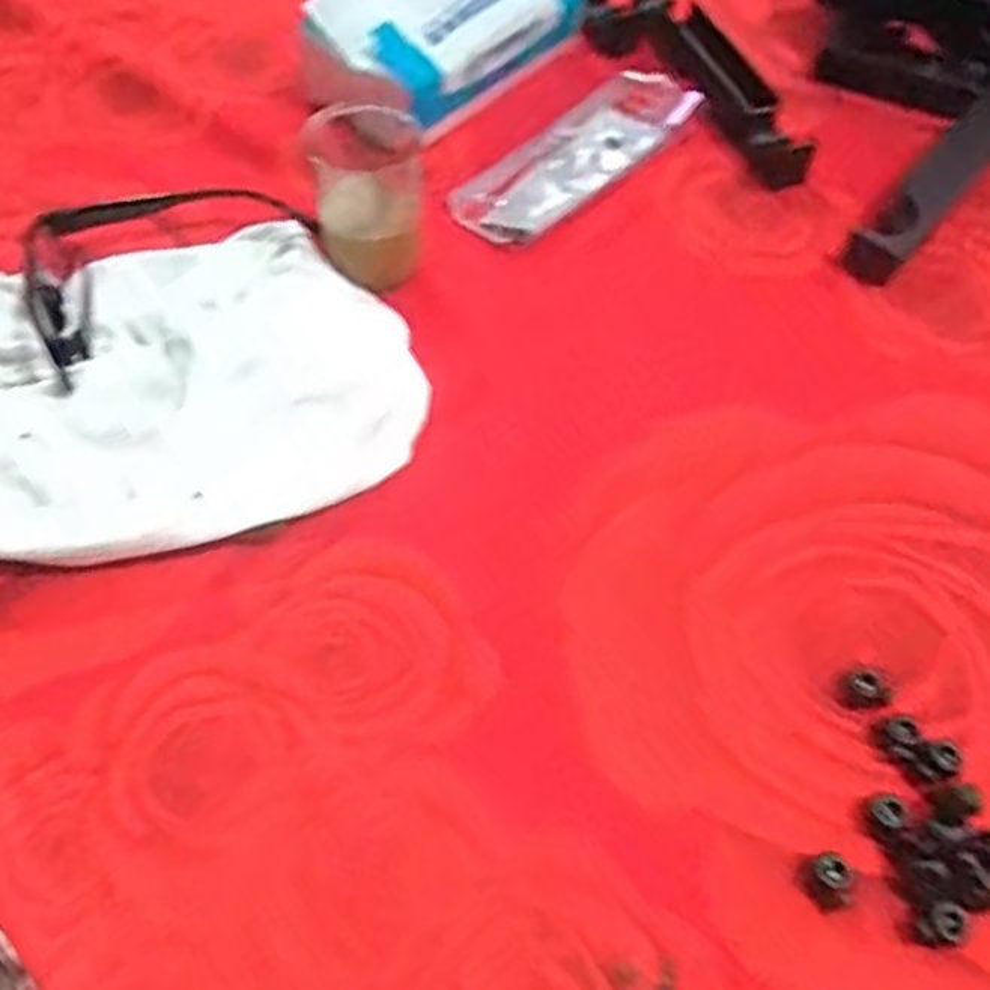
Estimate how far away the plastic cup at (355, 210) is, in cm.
47.7
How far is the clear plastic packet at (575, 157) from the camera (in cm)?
54.5
